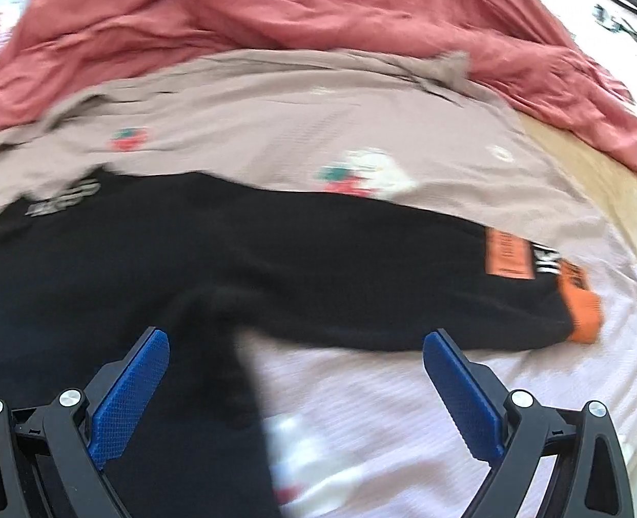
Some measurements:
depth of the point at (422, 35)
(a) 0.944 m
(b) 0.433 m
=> b
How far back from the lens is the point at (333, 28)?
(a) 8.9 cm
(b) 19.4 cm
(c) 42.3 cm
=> c
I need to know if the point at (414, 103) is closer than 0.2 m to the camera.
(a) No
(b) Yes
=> a
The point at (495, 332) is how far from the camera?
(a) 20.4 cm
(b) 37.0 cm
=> a
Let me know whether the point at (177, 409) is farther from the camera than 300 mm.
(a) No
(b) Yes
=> a
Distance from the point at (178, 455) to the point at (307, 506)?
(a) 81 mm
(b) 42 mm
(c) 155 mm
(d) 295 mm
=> a
